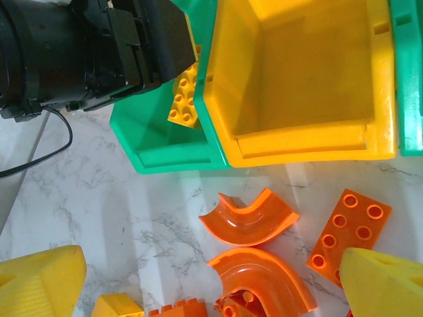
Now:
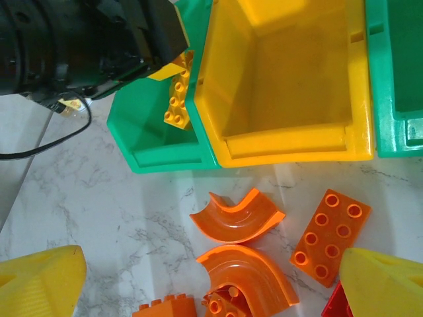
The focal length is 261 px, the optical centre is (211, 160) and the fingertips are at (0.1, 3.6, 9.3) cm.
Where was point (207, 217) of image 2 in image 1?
[216, 219]
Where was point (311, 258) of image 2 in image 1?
[330, 261]
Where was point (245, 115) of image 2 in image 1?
[254, 112]
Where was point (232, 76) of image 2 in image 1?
[241, 72]
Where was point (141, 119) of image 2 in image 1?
[144, 118]
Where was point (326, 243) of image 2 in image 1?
[345, 245]
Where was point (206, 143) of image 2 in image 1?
[216, 142]
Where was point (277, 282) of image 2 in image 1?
[294, 287]
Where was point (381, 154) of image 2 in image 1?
[404, 153]
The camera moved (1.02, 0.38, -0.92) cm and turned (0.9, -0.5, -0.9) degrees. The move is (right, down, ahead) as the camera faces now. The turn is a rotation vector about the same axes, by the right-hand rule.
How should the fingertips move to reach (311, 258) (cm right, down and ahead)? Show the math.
Match in image 1: (330, 261)
Lens distortion: small
Corrected for the turn = (330, 261) rotated by (-0.9, 0.5, 0.9) degrees = (332, 268)
Shift in x = 332 - 311 = 21 px
Pixels from centre = 332 - 211 = 121 px
Depth = (focal length * move right - pixels from centre * move ahead) / shift = (261 * 1.02 - 121 * (-0.92)) / 21 = (266.22 - (-111.32)) / 21 = 377.54 / 21 = 18.0 cm
Right of the camera = (x - centre x) * depth / focal length = (311 - 211) * 18.0 / 261 = 6.9 cm
Down from the camera = (y - centre y) * depth / focal length = (258 - 160) * 18.0 / 261 = 6.8 cm
Offset = (right, down, depth) - fingertips = (6.9, 6.8, 18.0) - (0.1, 3.6, 9.3) = (6.8, 3.2, 8.7) cm
Is that point where the fingertips would close? no
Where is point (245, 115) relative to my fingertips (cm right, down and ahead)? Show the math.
Match in image 1: (254, 112)
Lens distortion: small
Corrected for the turn = (254, 112) rotated by (-0.9, 0.5, 0.9) degrees = (257, 117)
Shift in x = 257 - 245 = 12 px
Pixels from centre = 257 - 211 = 46 px
Depth = (focal length * move right - pixels from centre * move ahead) / shift = (261 * 1.02 - 46 * (-0.92)) / 12 = (266.22 - (-42.32)) / 12 = 308.54 / 12 = 25.7 cm
Right of the camera = (x - centre x) * depth / focal length = (245 - 211) * 25.7 / 261 = 3.3 cm
Down from the camera = (y - centre y) * depth / focal length = (115 - 160) * 25.7 / 261 = -4.4 cm
Offset = (right, down, depth) - fingertips = (3.3, -4.4, 25.7) - (0.1, 3.6, 9.3) = (3.2, -8.0, 16.4) cm
Is that point where the fingertips would close? no
